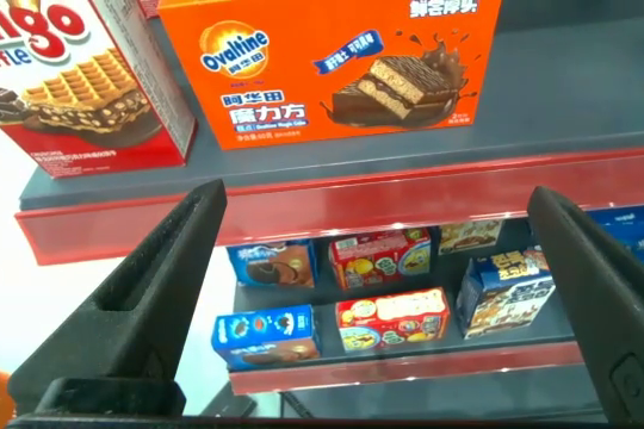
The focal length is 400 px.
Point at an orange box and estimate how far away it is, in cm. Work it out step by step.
Position in the image: (310, 70)
Endpoints: (186, 74), (483, 74)
Size in the image = 483 - 186 = 297 px
Physical size ≈ 17.2 cm
Distance = focal length × physical size / size in the image = 400 × 17.2 / 297 = 23.2 cm
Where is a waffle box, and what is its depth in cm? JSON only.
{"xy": [74, 88], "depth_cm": 21.1}
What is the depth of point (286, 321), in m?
0.540
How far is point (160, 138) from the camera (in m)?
0.246
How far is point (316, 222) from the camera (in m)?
0.266
